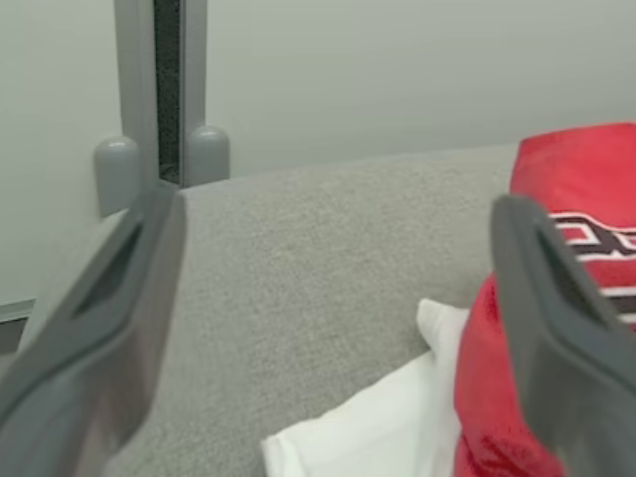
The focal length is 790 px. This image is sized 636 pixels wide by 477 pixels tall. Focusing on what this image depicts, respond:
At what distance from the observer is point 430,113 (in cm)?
77.1

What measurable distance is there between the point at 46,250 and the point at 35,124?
128 mm

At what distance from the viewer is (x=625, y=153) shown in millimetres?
250

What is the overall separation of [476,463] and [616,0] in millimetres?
674

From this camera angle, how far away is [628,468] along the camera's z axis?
0.227ft

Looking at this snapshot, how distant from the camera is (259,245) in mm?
371

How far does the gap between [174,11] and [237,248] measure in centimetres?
33.5

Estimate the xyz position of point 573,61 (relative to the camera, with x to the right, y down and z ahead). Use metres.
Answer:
(0.265, -0.185, 0.792)

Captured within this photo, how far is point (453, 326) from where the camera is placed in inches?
11.53

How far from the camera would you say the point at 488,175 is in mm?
435

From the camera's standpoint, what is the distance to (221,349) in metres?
0.316

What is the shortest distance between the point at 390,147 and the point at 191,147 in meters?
0.204

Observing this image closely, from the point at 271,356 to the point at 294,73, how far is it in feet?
1.406

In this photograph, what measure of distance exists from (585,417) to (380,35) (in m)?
0.654

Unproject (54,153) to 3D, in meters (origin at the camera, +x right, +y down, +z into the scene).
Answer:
(-0.221, -0.072, 0.655)

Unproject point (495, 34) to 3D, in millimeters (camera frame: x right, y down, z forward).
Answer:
(171, -198, 738)

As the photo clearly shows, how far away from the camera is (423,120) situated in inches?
30.44

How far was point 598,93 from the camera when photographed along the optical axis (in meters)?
0.832
